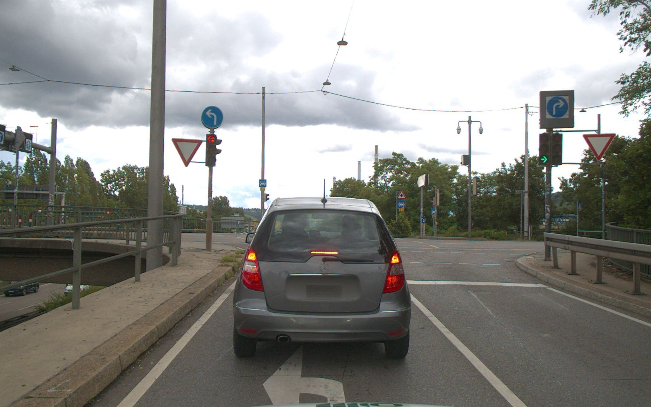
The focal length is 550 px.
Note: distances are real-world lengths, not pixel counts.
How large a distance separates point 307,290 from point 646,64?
62.8ft

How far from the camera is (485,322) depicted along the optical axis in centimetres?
739

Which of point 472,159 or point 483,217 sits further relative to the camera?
point 483,217

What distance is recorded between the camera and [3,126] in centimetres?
3305

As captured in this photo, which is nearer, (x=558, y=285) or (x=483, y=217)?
(x=558, y=285)

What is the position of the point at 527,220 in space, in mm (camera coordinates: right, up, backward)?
(17098, -1669, -47601)

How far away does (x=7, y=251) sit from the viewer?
17271 mm

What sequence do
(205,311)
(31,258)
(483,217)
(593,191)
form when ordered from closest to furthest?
(205,311), (31,258), (593,191), (483,217)

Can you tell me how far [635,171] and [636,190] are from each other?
7.12 feet

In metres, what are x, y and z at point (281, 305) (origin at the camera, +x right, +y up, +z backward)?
(-0.45, -0.92, -5.02)

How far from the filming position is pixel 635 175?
620 inches

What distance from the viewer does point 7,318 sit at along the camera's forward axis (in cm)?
4182

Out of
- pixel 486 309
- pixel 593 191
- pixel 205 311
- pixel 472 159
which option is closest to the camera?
pixel 205 311

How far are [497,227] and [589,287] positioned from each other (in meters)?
43.2

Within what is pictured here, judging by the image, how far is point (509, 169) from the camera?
5113 cm

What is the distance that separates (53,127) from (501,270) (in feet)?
123

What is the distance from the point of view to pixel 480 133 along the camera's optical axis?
29535mm

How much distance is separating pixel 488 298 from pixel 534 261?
6.18 m

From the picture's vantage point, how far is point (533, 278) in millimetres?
12267

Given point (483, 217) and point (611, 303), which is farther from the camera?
point (483, 217)

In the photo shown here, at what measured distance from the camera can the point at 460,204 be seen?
55054mm

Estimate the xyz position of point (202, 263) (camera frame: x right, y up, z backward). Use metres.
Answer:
(-2.86, -1.35, -12.20)

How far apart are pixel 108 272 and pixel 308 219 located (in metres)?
13.7
